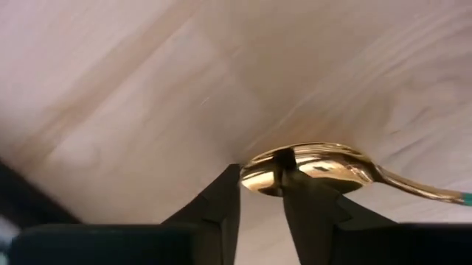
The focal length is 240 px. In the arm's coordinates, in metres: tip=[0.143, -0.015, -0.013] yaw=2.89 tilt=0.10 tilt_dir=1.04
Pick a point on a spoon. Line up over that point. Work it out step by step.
Spoon: pixel (324, 165)
Where the gripper would land: (260, 176)
Offset right in the picture ~ 0.025 m
Offset up in the picture ~ 0.010 m
Picture right, in the arm's axes = (cos(yaw), sin(yaw)) = (cos(2.89), sin(2.89)) = (-0.969, 0.249)
Picture up, in the arm's axes = (-sin(yaw), cos(yaw)) = (-0.249, -0.969)
Move = offset right * picture right + offset up * picture up = 0.025 * (-0.969, 0.249) + 0.010 * (-0.249, -0.969) = (-0.027, -0.003) m
New position = tip + move = (0.143, -0.015) + (-0.027, -0.003) = (0.116, -0.018) m
Length of the move = sqrt((-0.027)**2 + (-0.003)**2) = 0.027 m
Lined up already (within 0.02 m)? 0.027 >= 0.02, so no
